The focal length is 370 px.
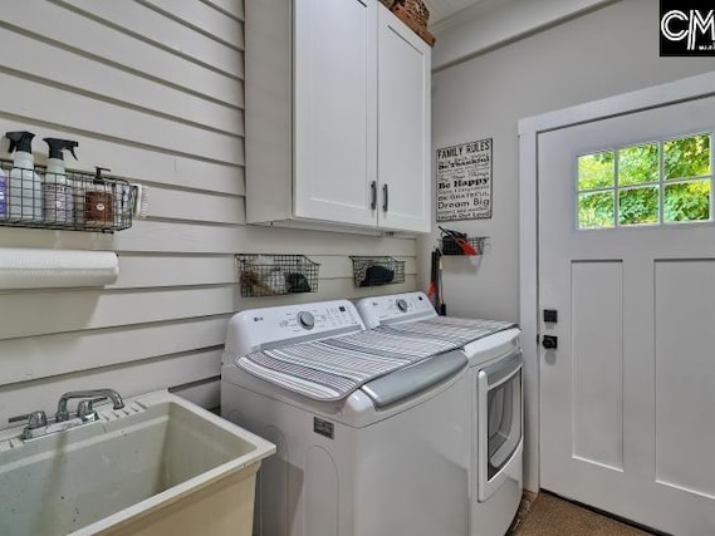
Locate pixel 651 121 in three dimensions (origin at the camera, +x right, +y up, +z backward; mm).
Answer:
(1402, 700, -1750)

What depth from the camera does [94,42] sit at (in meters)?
1.23

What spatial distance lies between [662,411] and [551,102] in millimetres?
1667

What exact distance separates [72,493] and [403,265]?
1.93 metres

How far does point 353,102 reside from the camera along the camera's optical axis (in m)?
1.66

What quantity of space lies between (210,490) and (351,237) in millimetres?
1466

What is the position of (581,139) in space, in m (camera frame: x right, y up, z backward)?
(1.18, 0.67, -1.94)

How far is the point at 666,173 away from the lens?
5.65 ft

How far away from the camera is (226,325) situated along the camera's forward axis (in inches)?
62.3

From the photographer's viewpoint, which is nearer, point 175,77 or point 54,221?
point 54,221

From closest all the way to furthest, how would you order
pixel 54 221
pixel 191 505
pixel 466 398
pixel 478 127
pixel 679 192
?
pixel 191 505
pixel 54 221
pixel 466 398
pixel 679 192
pixel 478 127

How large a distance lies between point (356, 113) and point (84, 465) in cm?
160

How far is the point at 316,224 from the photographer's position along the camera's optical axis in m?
1.70

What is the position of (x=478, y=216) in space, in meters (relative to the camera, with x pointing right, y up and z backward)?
(0.76, 0.32, -2.32)

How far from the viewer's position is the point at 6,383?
1.09m

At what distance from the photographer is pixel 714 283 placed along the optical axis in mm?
1606

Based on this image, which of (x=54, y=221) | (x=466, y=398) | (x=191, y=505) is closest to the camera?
(x=191, y=505)

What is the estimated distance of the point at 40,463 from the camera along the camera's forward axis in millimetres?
1018

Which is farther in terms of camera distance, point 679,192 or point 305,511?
point 679,192

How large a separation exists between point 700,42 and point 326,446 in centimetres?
233

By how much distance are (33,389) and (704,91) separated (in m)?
2.79

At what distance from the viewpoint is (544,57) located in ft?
6.77

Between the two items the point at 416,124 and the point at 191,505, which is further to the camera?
the point at 416,124
